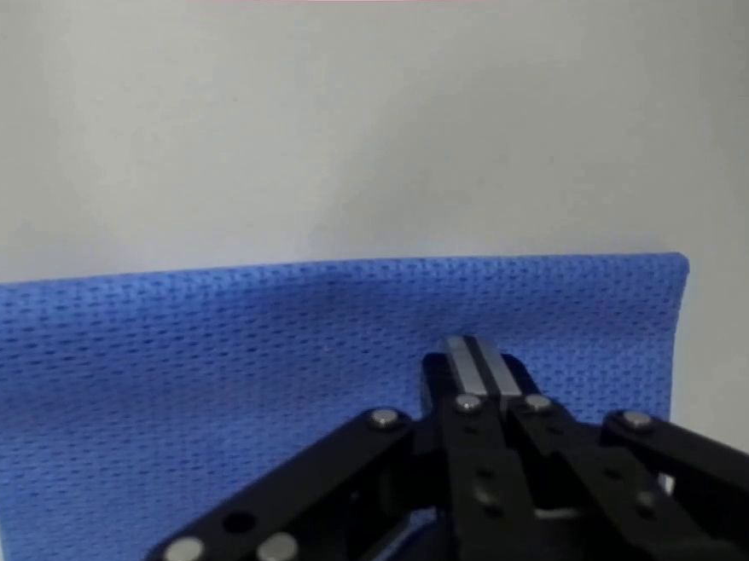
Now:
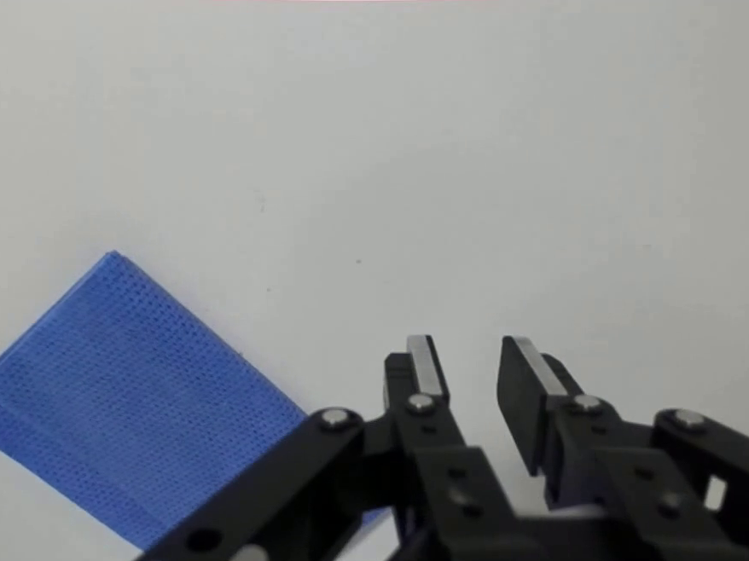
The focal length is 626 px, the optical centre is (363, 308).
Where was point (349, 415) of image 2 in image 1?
on the gripper
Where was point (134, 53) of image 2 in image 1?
out of view
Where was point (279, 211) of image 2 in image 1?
out of view
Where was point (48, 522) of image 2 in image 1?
out of view
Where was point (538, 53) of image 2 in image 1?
out of view
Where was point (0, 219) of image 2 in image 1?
out of view
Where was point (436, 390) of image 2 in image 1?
on the gripper
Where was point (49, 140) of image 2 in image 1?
out of view
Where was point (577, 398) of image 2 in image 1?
on the gripper
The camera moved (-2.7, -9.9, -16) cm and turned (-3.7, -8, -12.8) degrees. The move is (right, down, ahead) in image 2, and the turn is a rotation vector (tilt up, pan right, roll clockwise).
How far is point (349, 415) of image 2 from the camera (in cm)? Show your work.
Same point in image 1: it moves with the camera, so can't triangulate
Depth by eye ≈ 12.2 cm
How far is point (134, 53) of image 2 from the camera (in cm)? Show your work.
Same point in image 1: out of view, so can't triangulate
Depth by eye ≈ 24.2 cm
